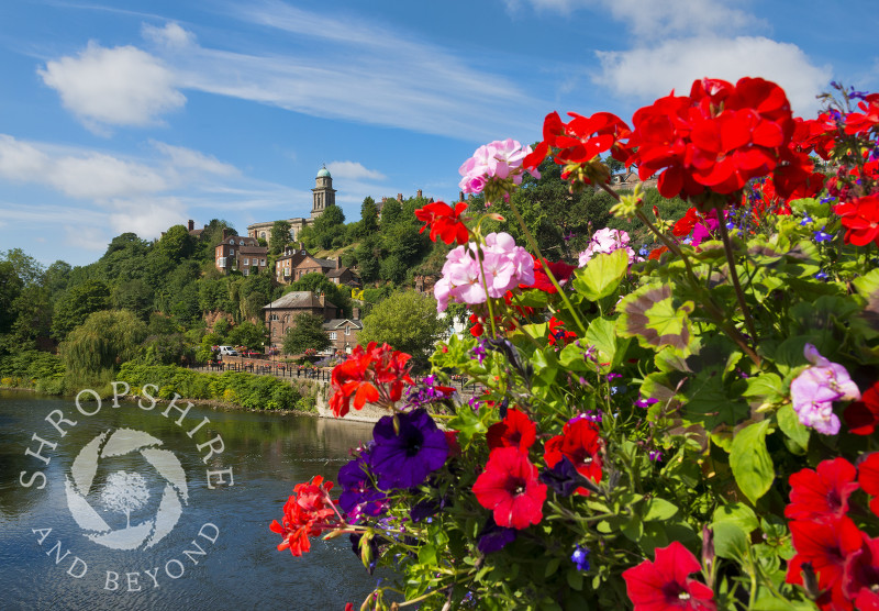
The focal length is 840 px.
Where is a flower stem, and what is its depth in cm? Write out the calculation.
Pixel: (735, 275)
Edges: (716, 206), (755, 343)
Size in pixels = sqrt((755 - 716)**2 + (343 - 206)**2) = 142 px
True size ~ 9.3 cm
Depth = focal length * true size / size in pixels = 840 * 9.3 / 142 = 55.0 cm
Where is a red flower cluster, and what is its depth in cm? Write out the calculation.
Pixel: (719, 140)
Edges: (631, 142), (791, 133)
Size in pixels = sqrt((791 - 631)**2 + (142 - 133)**2) = 160 px
True size ~ 10.4 cm
Depth = focal length * true size / size in pixels = 840 * 10.4 / 160 = 54.6 cm
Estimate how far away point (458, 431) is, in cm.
57.1
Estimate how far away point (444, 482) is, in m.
0.564
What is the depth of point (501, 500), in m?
0.552
